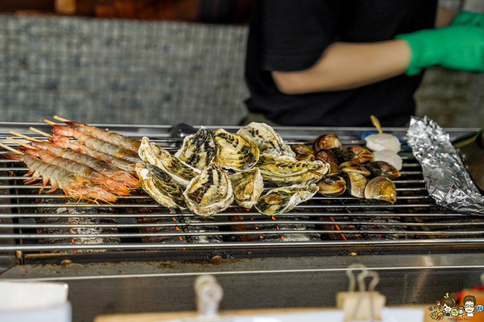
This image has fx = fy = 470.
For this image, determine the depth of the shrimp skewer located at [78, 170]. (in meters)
0.617 m

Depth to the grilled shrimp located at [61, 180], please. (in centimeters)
58.8 cm

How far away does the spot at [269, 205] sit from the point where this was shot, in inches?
23.3 in

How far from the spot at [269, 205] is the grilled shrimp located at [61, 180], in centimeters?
26.1 cm

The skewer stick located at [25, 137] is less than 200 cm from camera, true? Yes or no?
yes

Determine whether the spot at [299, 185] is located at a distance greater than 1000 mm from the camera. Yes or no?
no

